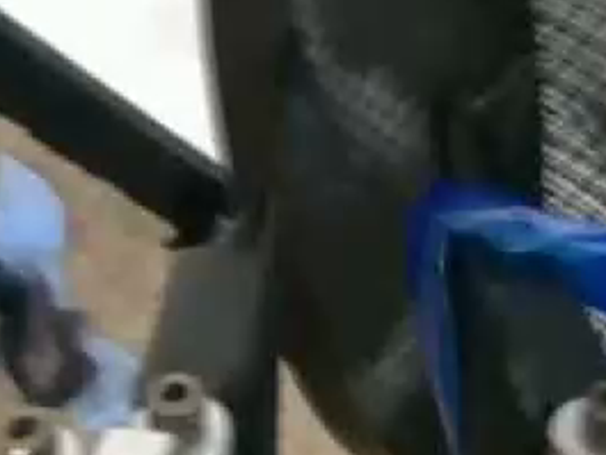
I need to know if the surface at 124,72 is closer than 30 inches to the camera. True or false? true
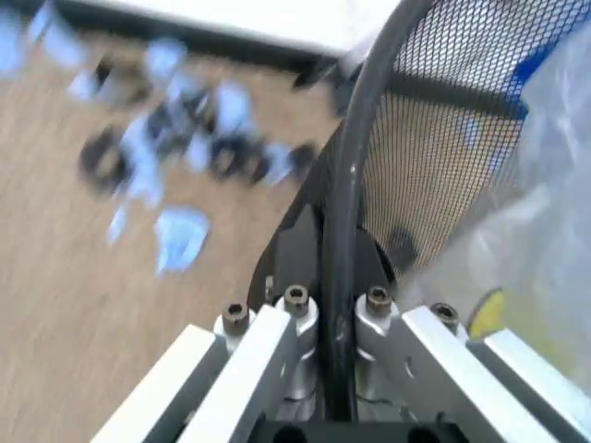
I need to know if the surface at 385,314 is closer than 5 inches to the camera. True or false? true
